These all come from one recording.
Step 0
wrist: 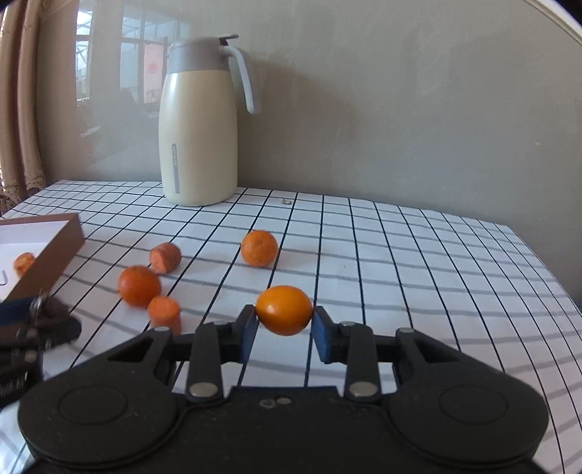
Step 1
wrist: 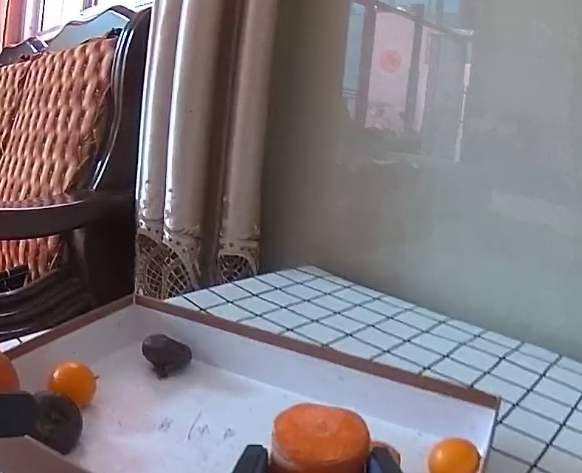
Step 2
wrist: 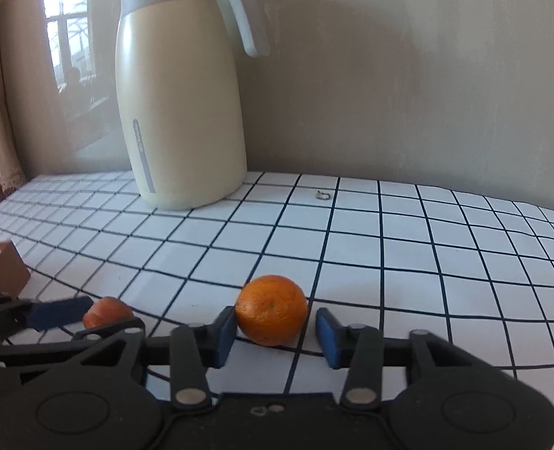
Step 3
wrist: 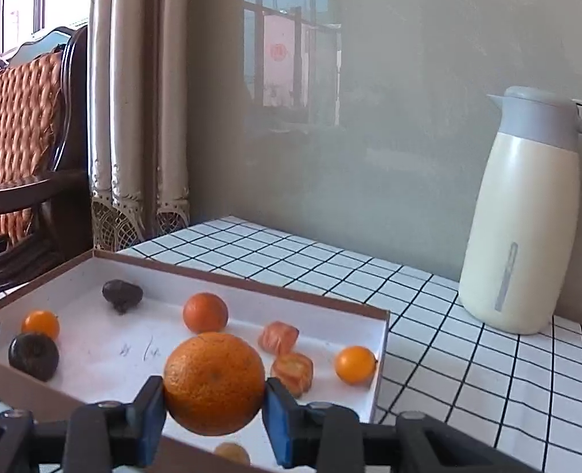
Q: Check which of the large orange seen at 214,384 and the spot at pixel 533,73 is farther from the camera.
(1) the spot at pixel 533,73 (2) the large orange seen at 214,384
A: (1) the spot at pixel 533,73
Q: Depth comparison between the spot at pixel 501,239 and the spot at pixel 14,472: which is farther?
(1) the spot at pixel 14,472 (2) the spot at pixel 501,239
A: (2) the spot at pixel 501,239
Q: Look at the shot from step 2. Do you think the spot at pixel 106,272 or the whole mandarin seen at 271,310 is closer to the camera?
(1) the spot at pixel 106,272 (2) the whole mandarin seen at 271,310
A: (2) the whole mandarin seen at 271,310
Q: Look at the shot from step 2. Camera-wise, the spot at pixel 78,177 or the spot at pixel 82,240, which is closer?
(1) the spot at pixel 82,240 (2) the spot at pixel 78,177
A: (1) the spot at pixel 82,240
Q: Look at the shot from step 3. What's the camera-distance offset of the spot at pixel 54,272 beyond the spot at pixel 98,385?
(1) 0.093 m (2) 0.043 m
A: (1) 0.093 m
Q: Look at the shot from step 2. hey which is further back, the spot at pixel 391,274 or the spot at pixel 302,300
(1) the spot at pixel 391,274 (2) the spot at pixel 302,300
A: (1) the spot at pixel 391,274
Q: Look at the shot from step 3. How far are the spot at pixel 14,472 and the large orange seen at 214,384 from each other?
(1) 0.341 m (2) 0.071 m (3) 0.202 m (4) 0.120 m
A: (2) 0.071 m
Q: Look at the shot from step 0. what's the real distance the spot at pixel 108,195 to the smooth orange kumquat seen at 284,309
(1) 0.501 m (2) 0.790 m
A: (1) 0.501 m
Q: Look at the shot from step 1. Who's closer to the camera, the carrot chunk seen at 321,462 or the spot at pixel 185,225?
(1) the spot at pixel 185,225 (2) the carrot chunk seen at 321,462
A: (2) the carrot chunk seen at 321,462
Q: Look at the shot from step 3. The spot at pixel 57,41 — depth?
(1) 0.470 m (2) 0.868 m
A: (2) 0.868 m
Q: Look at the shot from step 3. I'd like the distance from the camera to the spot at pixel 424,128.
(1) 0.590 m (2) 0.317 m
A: (1) 0.590 m
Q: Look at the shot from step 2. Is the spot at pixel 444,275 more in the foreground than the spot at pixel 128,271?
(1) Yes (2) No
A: (1) Yes
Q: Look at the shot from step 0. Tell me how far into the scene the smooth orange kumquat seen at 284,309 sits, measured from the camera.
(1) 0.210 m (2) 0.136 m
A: (2) 0.136 m
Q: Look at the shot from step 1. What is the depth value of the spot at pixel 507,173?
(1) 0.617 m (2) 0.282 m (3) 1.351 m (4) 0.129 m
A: (1) 0.617 m
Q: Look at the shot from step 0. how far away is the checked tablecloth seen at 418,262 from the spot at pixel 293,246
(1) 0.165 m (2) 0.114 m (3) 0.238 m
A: (1) 0.165 m
